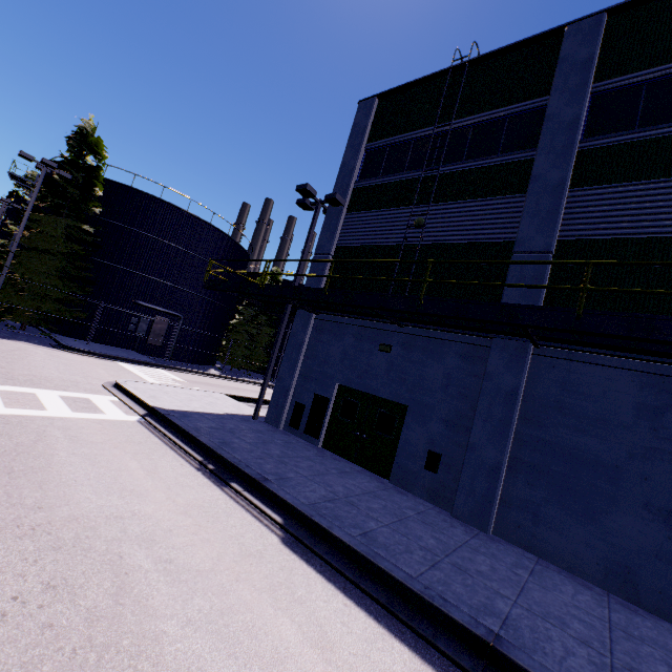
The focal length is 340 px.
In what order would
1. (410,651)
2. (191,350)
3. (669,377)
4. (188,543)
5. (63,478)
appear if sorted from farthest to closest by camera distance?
(191,350), (669,377), (63,478), (188,543), (410,651)

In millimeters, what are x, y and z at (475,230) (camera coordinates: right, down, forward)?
(4419, -3352, 10672)

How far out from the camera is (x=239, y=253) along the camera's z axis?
1313 inches

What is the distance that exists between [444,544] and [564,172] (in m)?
10.0

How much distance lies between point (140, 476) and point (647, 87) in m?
15.5

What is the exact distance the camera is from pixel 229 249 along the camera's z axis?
31594 mm

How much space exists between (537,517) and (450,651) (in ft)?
16.1

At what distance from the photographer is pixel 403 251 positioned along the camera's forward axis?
1212cm

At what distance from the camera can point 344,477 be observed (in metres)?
9.61

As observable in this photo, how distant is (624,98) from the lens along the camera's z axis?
30.1ft

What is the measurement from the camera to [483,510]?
845 cm

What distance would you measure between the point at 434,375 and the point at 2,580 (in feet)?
31.1

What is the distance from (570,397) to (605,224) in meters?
4.53

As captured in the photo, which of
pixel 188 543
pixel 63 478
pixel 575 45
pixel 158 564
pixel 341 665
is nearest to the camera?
pixel 341 665

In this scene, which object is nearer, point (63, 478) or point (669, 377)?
point (63, 478)

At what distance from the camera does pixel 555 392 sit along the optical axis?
8.33m

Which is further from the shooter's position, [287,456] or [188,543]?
[287,456]

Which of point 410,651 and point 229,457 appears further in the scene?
point 229,457

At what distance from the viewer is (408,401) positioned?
10.6m

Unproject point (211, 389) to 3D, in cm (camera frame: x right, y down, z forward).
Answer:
(-750, 320, 2025)

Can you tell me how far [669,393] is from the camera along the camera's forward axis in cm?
712

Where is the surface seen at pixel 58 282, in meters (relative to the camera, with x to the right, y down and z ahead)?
(-17.45, -3.33, 21.11)

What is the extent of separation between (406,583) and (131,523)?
434 centimetres
